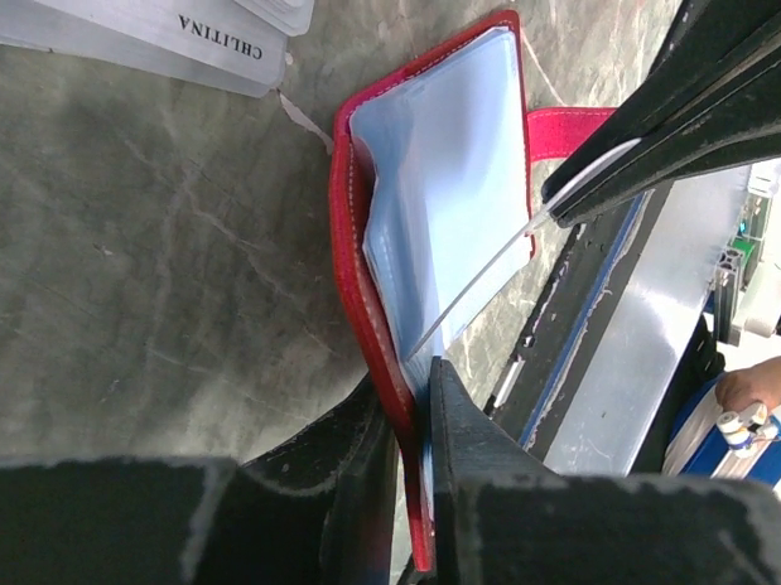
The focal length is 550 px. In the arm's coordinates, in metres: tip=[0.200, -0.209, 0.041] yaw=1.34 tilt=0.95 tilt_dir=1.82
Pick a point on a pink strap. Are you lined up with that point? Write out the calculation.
Pink strap: pixel (563, 126)
Spot straight below the gripper: (330, 325)
Error right in the image ≈ 0.118 m
Error up in the image ≈ 0.045 m
Image right, in the arm's axes = (cos(yaw), sin(yaw)) = (cos(1.34), sin(1.34)) = (0.229, 0.973)
Image up, in the arm's axes = (-sin(yaw), cos(yaw)) = (-0.973, 0.229)
Move = error right × image right + error up × image up = 0.118 × (0.229, 0.973) + 0.045 × (-0.973, 0.229) = (-0.017, 0.125) m
Goal = tip + move = (0.200, -0.209) + (-0.017, 0.125) = (0.183, -0.084) m
Length of the move = √((-0.017)² + 0.125²) = 0.126 m
Lined up (within 0.02 m)? 0.126 ≥ 0.02, so no
